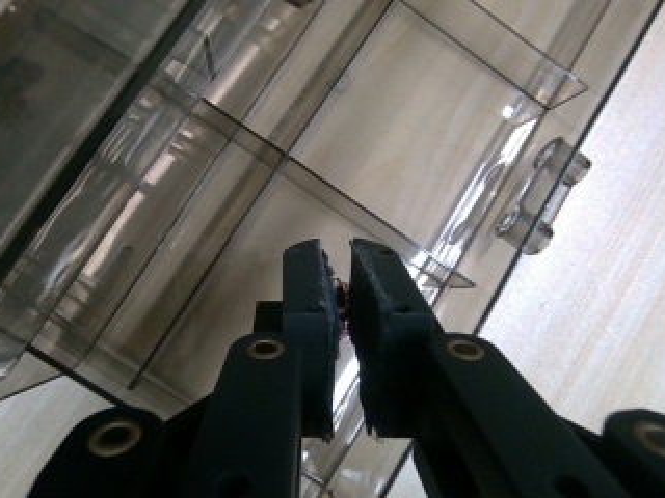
Camera-to-box at column 169, row 164 range? 135 mm.
whether the surface at column 19, row 382 is farther from the viewer than the surface at column 456, row 191 No.
Please estimate how far the surface at column 269, row 343 lies from the box at column 169, row 164. 85 mm.
Guess how far the surface at column 269, row 343 is from the lens. 72 mm.
From this vantage point, how far off is the surface at column 555, row 135? 161 mm.
